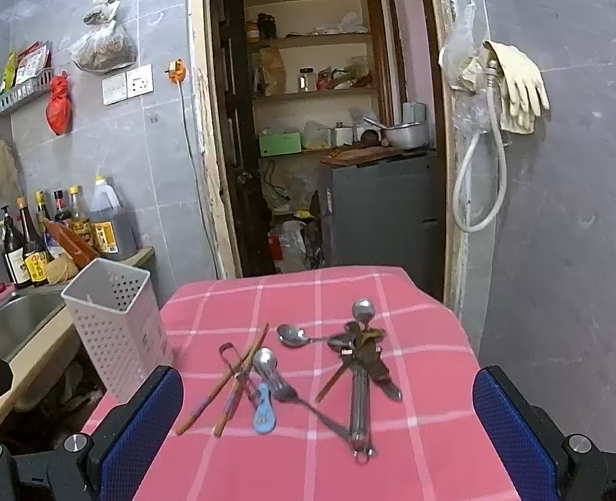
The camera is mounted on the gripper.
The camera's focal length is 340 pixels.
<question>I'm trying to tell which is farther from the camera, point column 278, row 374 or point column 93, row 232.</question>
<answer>point column 93, row 232</answer>
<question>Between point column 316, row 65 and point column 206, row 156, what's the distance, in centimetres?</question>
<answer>152.2</answer>
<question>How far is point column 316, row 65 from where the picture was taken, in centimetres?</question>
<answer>204.2</answer>
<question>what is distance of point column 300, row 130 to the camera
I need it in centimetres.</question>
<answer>215.8</answer>
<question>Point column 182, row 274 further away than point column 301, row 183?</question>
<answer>No.</answer>
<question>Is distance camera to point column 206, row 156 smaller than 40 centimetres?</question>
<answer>No.</answer>
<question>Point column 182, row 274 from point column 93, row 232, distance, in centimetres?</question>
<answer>31.6</answer>
